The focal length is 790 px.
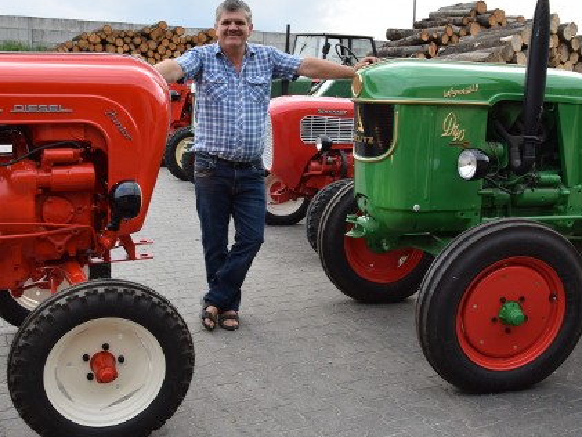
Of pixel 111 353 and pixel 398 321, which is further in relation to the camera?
pixel 398 321

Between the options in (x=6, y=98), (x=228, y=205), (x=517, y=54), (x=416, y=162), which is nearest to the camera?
(x=6, y=98)

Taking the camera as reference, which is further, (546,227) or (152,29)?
(152,29)

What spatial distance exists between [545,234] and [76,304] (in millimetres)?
1993

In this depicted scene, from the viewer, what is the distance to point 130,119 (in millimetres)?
3237

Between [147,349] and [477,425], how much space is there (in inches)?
54.1

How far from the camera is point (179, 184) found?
1024cm

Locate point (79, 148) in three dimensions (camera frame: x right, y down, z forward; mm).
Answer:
(-862, -286, 3255)

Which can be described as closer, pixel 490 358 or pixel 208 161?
pixel 490 358

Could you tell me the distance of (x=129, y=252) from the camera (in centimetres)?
366

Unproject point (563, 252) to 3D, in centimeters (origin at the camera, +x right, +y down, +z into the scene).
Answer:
(122, 15, 346)

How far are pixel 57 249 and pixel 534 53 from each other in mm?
2286

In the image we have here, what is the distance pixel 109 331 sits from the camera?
3.07 m

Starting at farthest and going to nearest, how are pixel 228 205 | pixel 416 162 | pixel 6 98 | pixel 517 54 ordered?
pixel 517 54, pixel 228 205, pixel 416 162, pixel 6 98

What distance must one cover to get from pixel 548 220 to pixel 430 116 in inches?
31.3

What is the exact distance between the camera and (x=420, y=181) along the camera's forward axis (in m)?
3.74

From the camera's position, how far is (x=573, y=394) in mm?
3529

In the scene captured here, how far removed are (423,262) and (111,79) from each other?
2.53 metres

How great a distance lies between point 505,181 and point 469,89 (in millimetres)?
540

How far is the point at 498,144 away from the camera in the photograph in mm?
3930

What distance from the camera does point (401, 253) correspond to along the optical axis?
4914mm

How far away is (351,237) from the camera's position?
453 cm

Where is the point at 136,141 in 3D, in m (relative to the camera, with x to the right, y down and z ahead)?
(-0.64, -0.32, 3.27)
